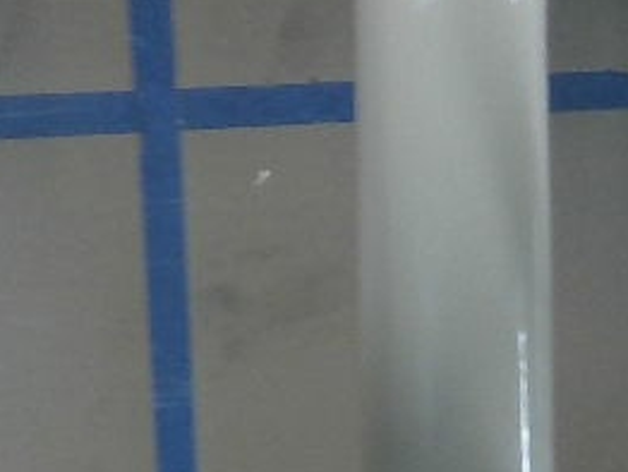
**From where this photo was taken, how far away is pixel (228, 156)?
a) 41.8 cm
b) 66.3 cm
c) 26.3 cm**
c

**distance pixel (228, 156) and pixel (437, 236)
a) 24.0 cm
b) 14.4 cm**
b

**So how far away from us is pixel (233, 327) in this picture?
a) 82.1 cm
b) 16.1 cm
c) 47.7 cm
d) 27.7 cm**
d

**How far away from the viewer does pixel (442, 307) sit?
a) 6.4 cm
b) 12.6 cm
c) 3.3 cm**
b

